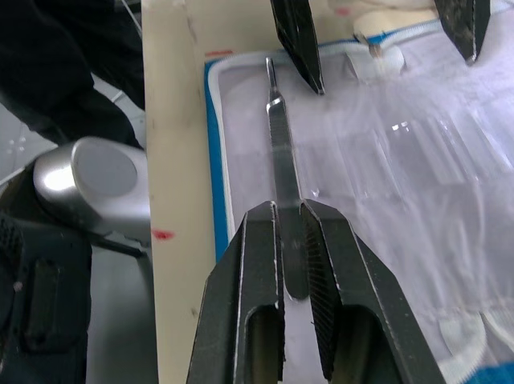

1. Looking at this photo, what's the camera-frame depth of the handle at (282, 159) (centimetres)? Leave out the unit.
12.9
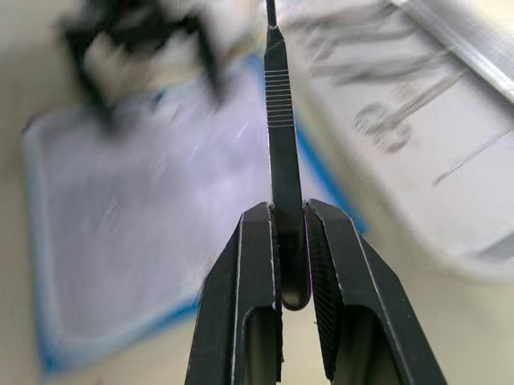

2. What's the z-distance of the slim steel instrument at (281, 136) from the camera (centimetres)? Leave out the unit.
10.1
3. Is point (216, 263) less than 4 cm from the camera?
no
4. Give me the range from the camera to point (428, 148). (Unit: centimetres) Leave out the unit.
23.3
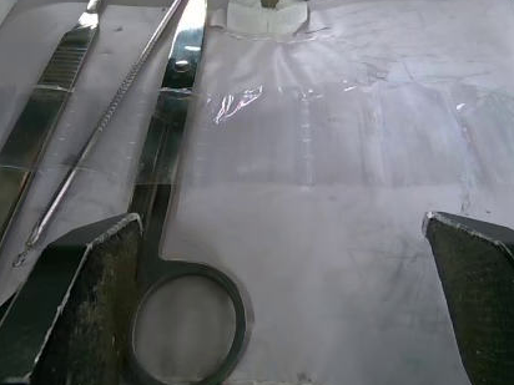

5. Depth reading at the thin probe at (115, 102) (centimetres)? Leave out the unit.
11.7
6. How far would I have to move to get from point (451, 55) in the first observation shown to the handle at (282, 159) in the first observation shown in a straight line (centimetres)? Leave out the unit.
9.7
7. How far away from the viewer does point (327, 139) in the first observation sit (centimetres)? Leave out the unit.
13.2
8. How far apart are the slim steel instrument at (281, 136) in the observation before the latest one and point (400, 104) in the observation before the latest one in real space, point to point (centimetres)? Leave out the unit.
19.5
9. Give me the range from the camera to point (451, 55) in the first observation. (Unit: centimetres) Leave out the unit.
14.6
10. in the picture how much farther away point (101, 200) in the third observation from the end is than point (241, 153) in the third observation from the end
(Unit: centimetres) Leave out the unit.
13.8
